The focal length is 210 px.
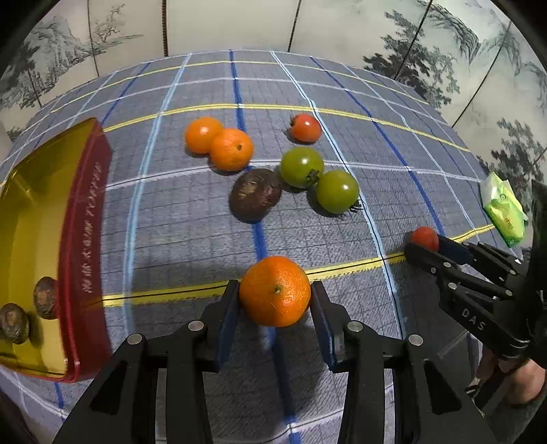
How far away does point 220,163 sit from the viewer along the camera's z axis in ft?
0.535

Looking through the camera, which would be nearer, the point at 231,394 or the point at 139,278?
the point at 231,394

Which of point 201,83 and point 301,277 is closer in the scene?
point 301,277

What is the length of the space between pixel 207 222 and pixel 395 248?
0.166 m

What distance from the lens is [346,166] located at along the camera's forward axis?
208 mm

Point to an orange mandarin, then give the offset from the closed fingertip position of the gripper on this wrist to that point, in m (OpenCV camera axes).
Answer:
(275, 292), offset (0.001, -0.005, -0.032)

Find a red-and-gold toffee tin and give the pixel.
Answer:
[87, 219]

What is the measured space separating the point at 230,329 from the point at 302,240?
0.092 meters

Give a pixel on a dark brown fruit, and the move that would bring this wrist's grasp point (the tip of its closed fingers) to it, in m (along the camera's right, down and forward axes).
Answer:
[255, 195], offset (-0.012, -0.060, 0.013)

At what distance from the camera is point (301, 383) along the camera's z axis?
11.1cm

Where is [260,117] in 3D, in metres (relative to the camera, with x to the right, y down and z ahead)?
(-0.016, -0.137, 0.227)

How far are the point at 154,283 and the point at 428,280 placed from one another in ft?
0.778

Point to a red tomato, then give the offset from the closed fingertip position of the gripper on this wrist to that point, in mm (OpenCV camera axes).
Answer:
(305, 127), offset (32, -140, 63)

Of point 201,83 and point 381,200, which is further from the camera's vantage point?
point 201,83

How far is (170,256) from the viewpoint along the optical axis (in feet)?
0.451

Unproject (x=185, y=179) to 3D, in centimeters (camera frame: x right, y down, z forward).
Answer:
(-7.8, -4.6, 17.0)

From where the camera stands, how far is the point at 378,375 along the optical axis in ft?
0.157

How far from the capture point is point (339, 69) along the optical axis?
0.400 meters

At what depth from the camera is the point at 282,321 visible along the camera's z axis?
0.101 m

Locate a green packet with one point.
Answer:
(504, 208)

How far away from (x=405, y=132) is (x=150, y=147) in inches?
15.22

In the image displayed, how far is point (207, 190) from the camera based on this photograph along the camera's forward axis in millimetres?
167
